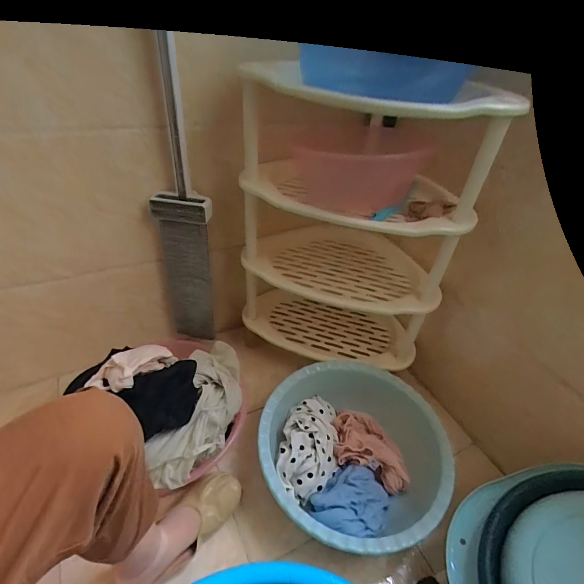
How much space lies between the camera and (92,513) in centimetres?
32.4

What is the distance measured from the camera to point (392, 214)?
0.70 metres

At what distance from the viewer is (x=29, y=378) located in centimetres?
86.3

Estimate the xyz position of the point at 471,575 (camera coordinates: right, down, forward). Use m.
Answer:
(0.274, 0.432, 0.540)

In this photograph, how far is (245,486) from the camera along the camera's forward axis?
730 mm

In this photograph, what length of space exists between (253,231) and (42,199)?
0.45 metres

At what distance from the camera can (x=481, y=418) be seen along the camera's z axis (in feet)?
2.79

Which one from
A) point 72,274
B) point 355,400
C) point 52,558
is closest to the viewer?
point 52,558

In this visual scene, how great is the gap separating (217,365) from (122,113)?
1.661 ft

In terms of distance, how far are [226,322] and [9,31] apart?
0.81 m

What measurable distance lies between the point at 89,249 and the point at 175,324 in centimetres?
28.8

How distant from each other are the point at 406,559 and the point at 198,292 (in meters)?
0.72

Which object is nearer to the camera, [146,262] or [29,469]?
[29,469]

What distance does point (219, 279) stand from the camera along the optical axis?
102.6 centimetres

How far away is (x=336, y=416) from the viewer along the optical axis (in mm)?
821

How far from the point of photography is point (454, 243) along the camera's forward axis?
2.221ft

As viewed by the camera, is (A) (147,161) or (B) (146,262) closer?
(A) (147,161)

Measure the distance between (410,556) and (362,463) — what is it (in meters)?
0.18

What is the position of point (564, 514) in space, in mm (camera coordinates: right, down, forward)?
(401, 327, 521)

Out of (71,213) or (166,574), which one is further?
(71,213)

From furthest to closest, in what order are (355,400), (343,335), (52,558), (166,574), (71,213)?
(343,335), (355,400), (71,213), (166,574), (52,558)

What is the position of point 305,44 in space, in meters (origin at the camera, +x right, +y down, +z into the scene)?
(0.019, -0.356, 0.509)

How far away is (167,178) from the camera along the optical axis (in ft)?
2.49
